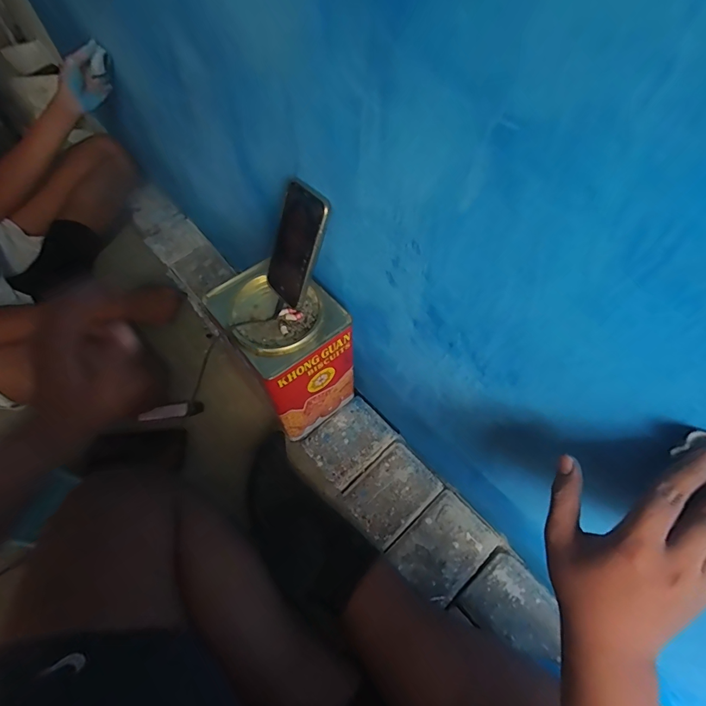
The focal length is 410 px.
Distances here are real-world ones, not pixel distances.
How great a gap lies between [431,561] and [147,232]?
3.151 feet

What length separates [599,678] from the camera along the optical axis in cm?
28.3

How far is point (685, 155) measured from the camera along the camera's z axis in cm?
18.1

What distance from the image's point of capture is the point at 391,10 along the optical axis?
0.840ft

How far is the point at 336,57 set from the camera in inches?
12.45

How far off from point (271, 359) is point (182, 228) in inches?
25.97

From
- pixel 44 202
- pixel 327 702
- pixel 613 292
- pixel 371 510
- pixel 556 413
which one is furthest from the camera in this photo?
pixel 44 202

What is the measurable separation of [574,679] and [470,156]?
14.93 inches

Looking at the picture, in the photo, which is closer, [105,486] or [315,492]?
[105,486]

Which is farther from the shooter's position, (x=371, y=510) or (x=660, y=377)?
(x=371, y=510)

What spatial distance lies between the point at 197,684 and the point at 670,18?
0.581 m

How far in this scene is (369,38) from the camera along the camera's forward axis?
0.924 feet

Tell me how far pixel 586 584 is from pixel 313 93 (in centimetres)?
45.4

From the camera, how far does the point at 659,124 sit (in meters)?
0.182

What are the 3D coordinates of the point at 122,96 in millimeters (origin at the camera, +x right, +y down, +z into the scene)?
(-461, -512, 814)

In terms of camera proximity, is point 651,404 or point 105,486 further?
point 105,486

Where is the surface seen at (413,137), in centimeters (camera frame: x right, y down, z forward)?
(4.5, -15.9, 29.9)

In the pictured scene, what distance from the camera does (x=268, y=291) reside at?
578 mm

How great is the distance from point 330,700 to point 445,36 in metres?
0.613

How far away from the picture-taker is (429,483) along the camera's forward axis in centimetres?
65.3

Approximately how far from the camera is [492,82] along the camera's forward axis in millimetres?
230

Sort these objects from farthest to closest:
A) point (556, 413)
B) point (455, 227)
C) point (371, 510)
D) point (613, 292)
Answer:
point (371, 510) → point (556, 413) → point (455, 227) → point (613, 292)

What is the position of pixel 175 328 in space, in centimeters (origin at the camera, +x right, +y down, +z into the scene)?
(-34.8, -4.7, 79.4)
